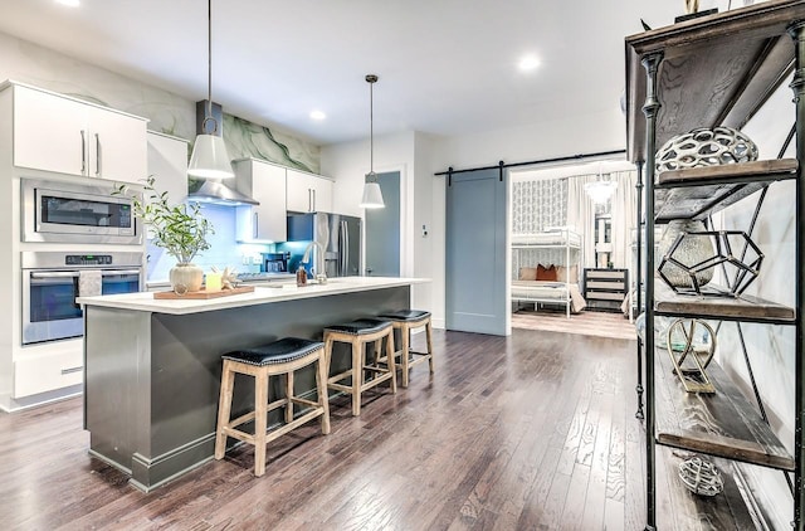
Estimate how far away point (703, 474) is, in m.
1.858
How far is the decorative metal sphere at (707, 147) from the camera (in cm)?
124.3
